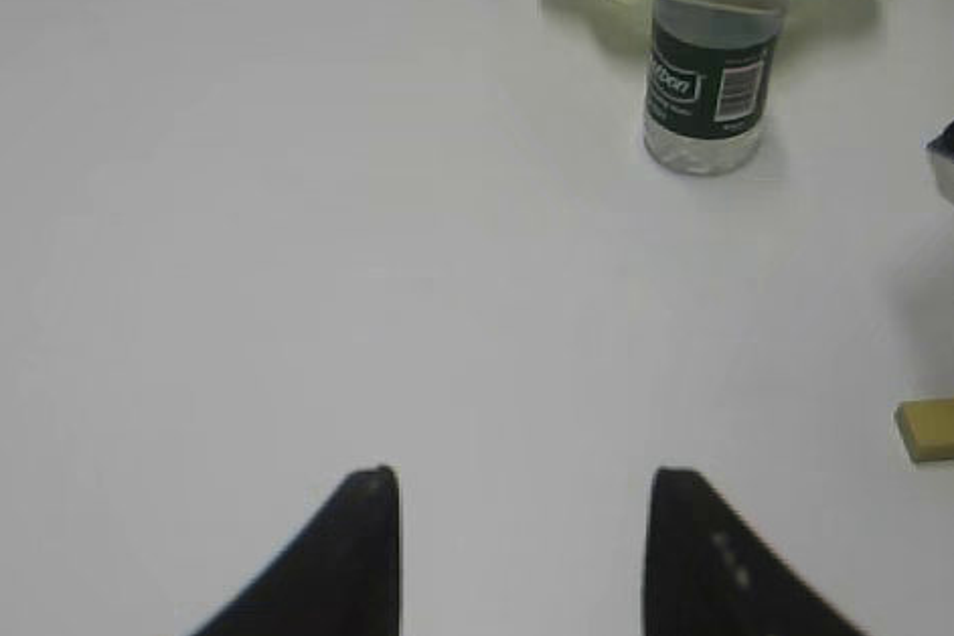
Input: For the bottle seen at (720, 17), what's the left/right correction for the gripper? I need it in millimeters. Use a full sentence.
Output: To be in line with the bottle seen at (720, 17), the fingertips should slide 90 mm right.
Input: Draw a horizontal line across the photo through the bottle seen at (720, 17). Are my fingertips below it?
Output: Yes.
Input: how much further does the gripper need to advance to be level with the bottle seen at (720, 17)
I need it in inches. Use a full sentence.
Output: For the fingertips to be even with the bottle seen at (720, 17), the arm must advance 13.5 in.
